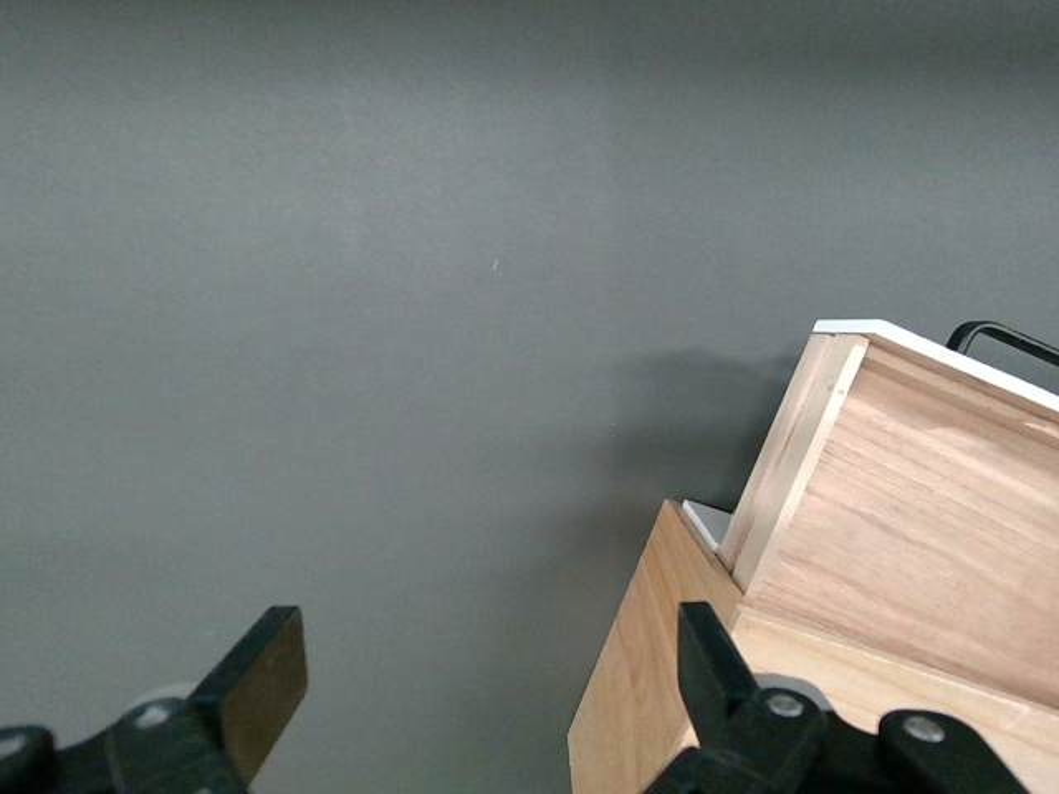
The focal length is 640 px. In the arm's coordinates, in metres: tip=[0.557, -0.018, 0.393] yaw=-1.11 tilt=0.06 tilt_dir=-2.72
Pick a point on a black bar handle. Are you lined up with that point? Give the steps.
Black bar handle: pixel (990, 330)
Going straight down, the gripper lands at: (524, 406)
Offset right in the image ≈ 0.309 m
Offset up in the image ≈ 0.065 m
Image right, in the arm's axes = (cos(yaw), sin(yaw)) = (cos(-1.11), sin(-1.11)) = (0.445, -0.896)
Image up, in the arm's axes = (-sin(yaw), cos(yaw)) = (0.896, 0.445)
Move = offset right × image right + offset up × image up = 0.309 × (0.445, -0.896) + 0.065 × (0.896, 0.445) = (0.196, -0.248) m
New position = tip + move = (0.557, -0.018) + (0.196, -0.248) = (0.753, -0.266) m
Length of the move = √(0.196² + (-0.248)²) = 0.316 m
Lined up (within 0.02 m)? 0.316 ≥ 0.02, so no
